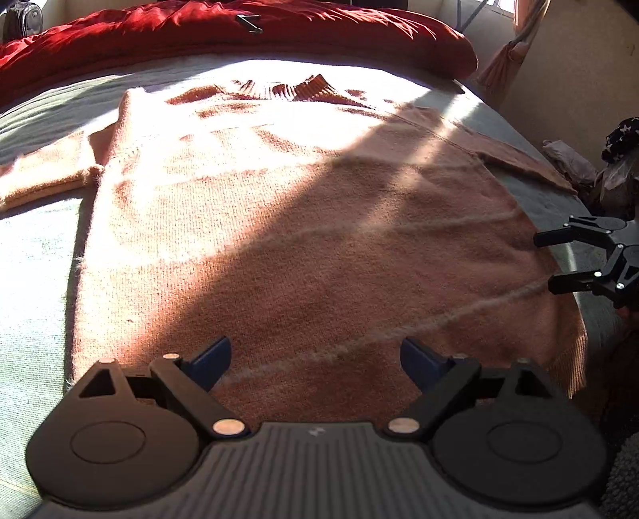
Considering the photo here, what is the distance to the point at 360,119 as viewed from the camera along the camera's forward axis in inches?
14.39

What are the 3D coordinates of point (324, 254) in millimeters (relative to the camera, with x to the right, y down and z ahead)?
(6, -11, 212)

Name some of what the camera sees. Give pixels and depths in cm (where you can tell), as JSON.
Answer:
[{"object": "fuzzy salmon-pink knit sweater", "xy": [279, 223], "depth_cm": 22.2}, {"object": "bed", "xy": [36, 279]}]

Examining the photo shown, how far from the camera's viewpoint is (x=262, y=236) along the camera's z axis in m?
0.213

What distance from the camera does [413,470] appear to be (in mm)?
46

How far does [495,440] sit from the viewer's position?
0.049 m

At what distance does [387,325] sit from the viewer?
0.187 metres

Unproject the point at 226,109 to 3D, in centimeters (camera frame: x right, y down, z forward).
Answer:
(-11.6, -20.6, 33.2)

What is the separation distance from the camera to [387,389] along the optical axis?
16.2cm

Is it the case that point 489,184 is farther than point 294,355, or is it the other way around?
point 489,184

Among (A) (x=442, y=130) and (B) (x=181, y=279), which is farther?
(A) (x=442, y=130)

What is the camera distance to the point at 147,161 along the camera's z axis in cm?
23.5

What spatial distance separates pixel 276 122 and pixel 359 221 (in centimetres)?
17.3

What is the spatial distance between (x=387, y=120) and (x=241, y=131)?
210 millimetres

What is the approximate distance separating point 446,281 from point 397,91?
1.564 feet

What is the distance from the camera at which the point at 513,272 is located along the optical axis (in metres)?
0.249

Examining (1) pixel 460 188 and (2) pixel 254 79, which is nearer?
(1) pixel 460 188

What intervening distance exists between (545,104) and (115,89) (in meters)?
2.015
